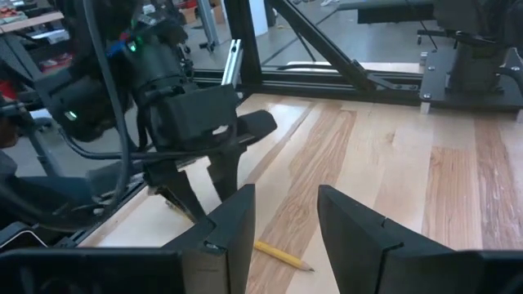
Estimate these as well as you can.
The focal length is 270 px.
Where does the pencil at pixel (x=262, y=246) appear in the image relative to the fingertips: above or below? below
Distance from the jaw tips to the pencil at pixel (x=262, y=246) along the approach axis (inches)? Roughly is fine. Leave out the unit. 4
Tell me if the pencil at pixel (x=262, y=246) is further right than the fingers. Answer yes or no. no
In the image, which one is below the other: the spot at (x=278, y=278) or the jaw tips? the spot at (x=278, y=278)
